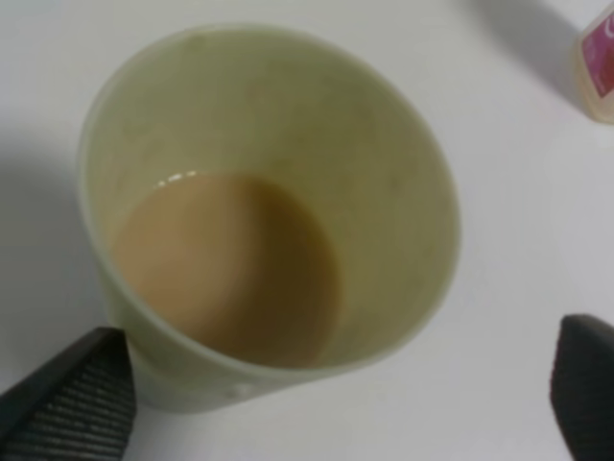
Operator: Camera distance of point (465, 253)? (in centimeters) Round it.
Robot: ~28 cm.
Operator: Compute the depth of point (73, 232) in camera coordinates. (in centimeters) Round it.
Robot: ~21 cm.
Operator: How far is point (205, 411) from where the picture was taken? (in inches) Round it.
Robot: ~8 in.
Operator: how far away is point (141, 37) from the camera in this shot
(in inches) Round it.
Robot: ~11 in.
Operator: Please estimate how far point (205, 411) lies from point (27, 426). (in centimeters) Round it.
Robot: ~11 cm.
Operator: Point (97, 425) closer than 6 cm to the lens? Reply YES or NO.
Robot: NO.
